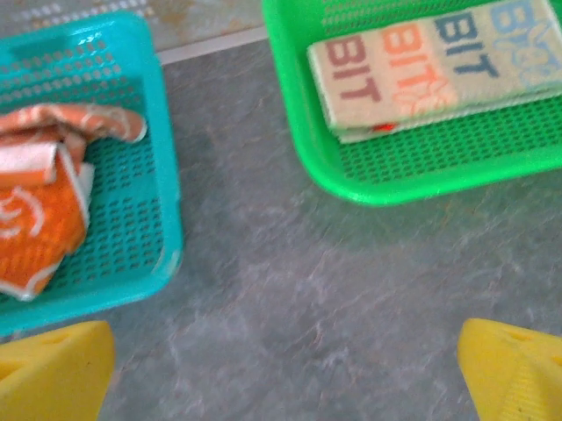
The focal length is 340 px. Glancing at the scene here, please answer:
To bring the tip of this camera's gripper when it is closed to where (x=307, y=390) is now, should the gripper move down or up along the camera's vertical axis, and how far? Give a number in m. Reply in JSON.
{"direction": "down", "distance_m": 0.126}

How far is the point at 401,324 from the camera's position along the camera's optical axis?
311 mm

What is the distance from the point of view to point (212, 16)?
1.392 ft

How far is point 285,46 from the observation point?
0.30 m

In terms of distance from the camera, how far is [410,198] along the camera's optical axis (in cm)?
24.9

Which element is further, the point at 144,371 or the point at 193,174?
the point at 193,174

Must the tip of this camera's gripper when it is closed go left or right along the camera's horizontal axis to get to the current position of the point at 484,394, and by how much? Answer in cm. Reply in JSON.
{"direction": "right", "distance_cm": 4.9}

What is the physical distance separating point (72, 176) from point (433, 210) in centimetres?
35.6

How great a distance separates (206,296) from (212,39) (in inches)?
12.75

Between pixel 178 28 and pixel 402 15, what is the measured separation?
271 mm

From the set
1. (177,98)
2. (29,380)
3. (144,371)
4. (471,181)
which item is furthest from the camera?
(177,98)

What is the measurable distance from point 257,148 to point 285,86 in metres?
0.10

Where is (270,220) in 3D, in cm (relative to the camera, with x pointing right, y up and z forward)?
(-1.4, -1.3, 35.0)

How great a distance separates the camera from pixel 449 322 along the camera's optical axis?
0.31m

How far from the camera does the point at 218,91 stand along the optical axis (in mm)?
404

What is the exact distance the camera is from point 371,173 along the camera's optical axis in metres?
0.35

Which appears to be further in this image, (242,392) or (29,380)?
(242,392)

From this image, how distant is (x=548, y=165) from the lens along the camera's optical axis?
246 millimetres

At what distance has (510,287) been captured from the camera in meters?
0.31

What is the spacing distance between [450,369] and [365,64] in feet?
1.02

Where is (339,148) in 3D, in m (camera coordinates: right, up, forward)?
(0.058, 0.063, 0.366)

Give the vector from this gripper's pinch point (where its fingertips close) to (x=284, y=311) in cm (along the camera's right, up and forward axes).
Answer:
(-0.1, -6.3, 22.9)

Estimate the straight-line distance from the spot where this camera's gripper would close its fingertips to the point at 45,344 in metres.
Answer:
0.06

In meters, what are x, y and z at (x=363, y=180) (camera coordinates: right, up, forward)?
(0.081, 0.028, 0.353)

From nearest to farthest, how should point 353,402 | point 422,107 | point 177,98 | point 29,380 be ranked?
point 29,380, point 353,402, point 422,107, point 177,98

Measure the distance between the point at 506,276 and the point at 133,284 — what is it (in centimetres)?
32.0
